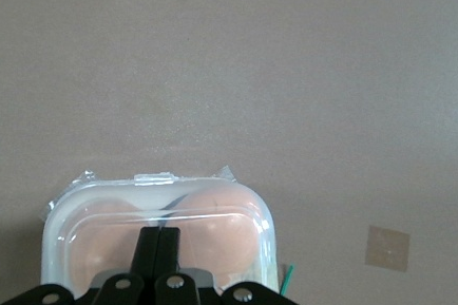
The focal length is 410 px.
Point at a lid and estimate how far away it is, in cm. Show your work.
Pixel: (96, 218)
Edges: (44, 236), (273, 227)
Size in pixels = √((273 - 44)² + (236 - 227)²) = 229 px
Physical size ≈ 10.4 cm
Distance = focal length · physical size / size in pixels = 410 · 10.4 / 229 = 18.6 cm
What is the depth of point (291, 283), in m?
0.236
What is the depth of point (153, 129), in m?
0.234
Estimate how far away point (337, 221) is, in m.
0.248
